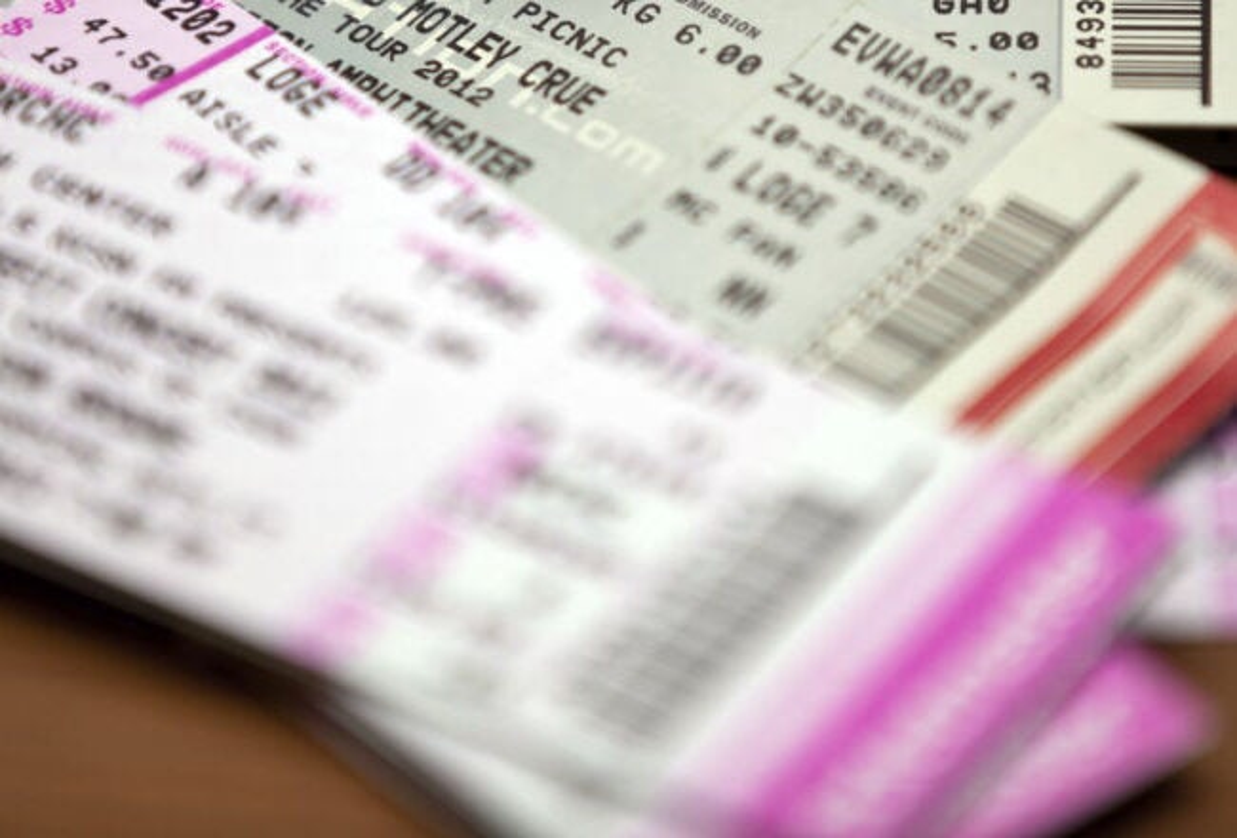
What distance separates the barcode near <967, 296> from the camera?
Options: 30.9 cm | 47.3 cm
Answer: 30.9 cm
